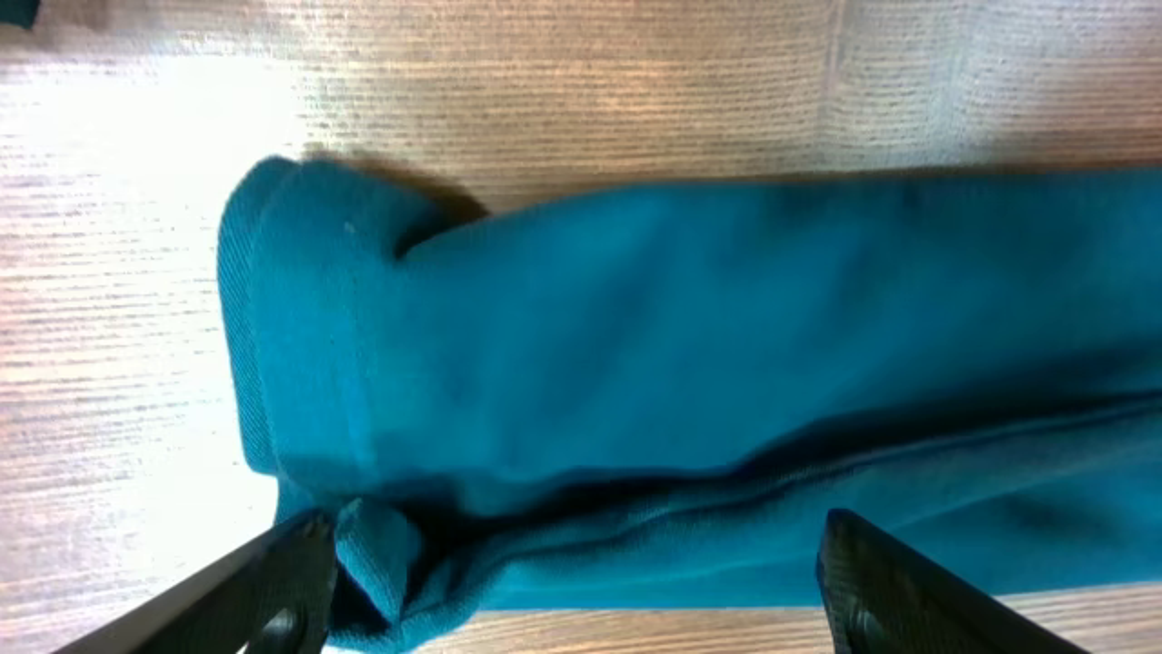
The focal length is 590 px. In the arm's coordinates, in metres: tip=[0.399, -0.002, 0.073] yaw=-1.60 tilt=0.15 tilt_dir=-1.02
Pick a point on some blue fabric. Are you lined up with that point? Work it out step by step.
Blue fabric: pixel (578, 389)
Where the gripper would land: (550, 378)
Offset right in the image ≈ 0.007 m
Offset up in the image ≈ -0.004 m
Image right, in the arm's axes = (cos(yaw), sin(yaw)) = (cos(-1.60), sin(-1.60)) = (-0.029, -1.000)
Image up, in the arm's axes = (-sin(yaw), cos(yaw)) = (1.000, -0.029)
Move = offset right * image right + offset up * image up = 0.007 * (-0.029, -1.000) + (-0.004) * (1.000, -0.029) = (-0.004, -0.007) m
Goal = tip + move = (0.399, -0.002) + (-0.004, -0.007) = (0.395, -0.009) m
Length of the move = sqrt((-0.004)^2 + (-0.007)^2) = 0.008 m
Lined up (within 0.02 m)? 0.008 < 0.02, so yes
